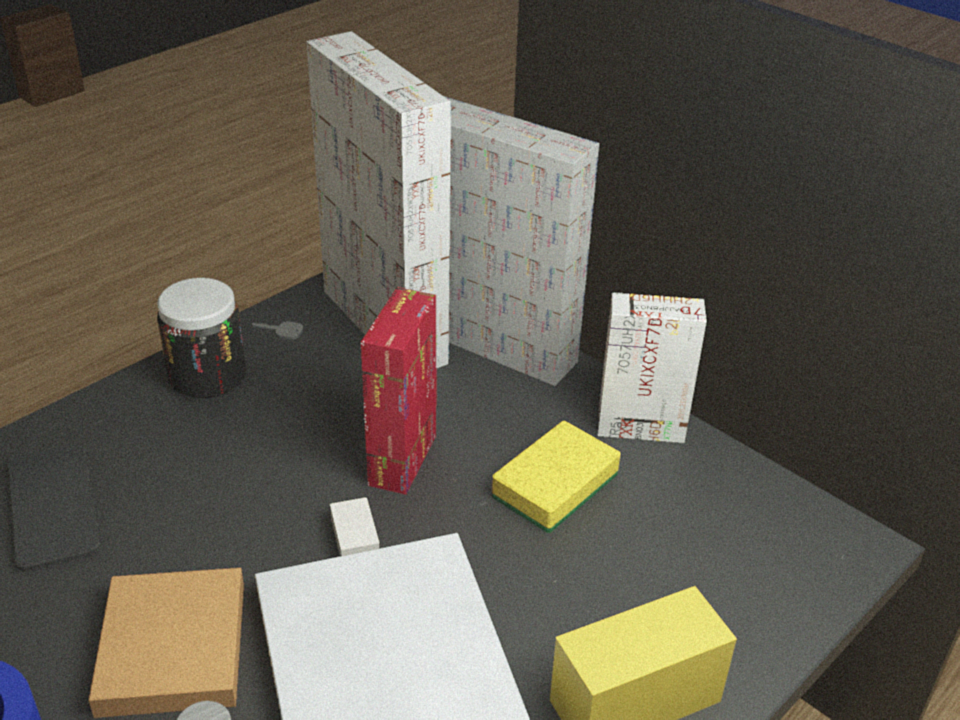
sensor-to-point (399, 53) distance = 346.8 cm
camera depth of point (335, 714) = 87.1 cm
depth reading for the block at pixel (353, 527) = 103.1 cm
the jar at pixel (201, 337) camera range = 114.9 cm
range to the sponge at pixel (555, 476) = 107.7 cm
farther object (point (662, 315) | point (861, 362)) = Point (861, 362)
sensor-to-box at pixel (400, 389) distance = 101.6 cm
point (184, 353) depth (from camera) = 116.0 cm
